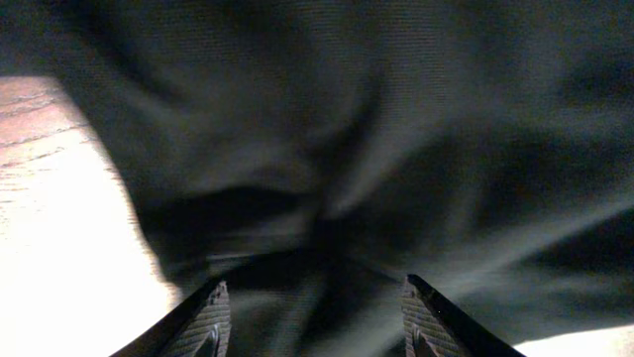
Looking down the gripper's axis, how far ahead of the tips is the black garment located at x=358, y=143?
around 0.035 meters
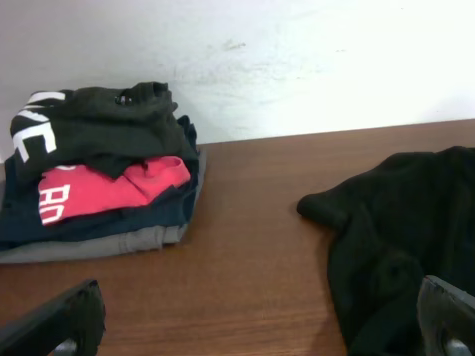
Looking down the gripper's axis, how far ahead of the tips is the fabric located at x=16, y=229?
around 0.227 meters
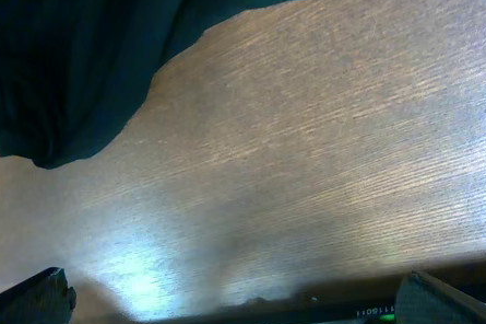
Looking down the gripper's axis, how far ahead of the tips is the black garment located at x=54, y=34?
around 0.251 meters
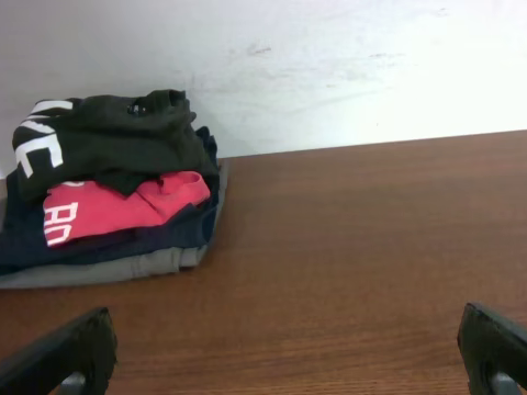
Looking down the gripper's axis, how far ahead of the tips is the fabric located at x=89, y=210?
around 0.245 meters
